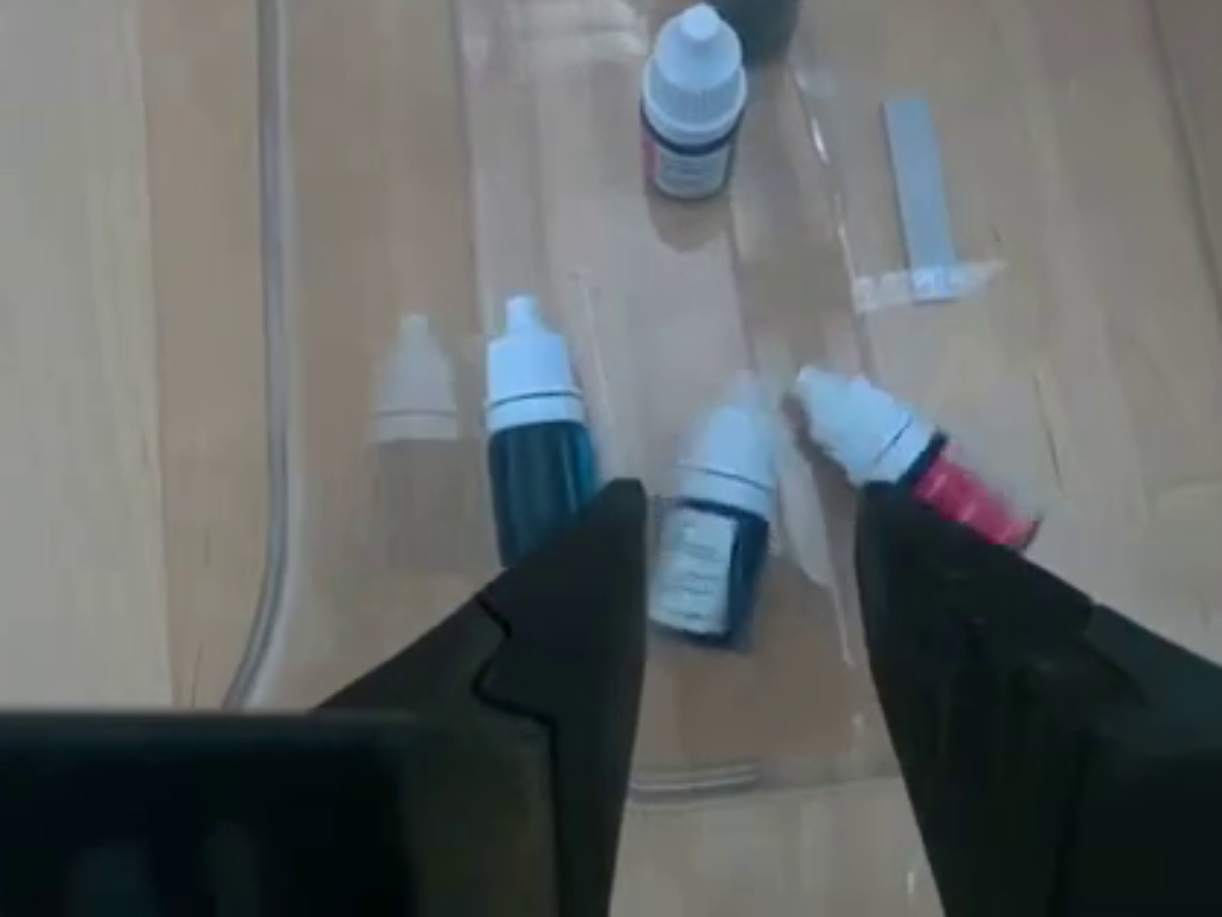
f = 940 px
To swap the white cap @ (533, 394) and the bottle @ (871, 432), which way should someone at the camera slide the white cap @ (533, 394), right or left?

Right.

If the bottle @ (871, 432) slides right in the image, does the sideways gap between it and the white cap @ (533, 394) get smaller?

No.

